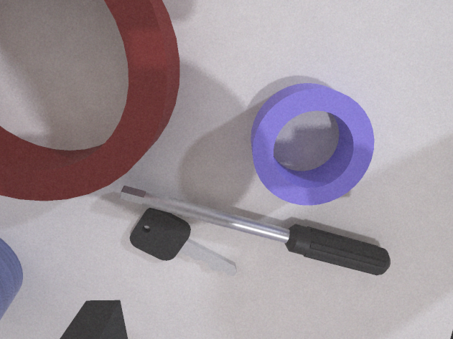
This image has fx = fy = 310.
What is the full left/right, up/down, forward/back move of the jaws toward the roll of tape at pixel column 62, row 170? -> The roll of tape at pixel column 62, row 170 is 8.1 cm to the left, 3.0 cm up and 4.0 cm forward.
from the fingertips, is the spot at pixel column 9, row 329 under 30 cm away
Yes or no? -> yes
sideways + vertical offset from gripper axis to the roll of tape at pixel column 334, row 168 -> Shift 2.5 cm to the right and 2.4 cm up.
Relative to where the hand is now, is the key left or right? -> That's left.
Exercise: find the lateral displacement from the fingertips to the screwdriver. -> Roughly 0.8 cm to the right for the screwdriver.
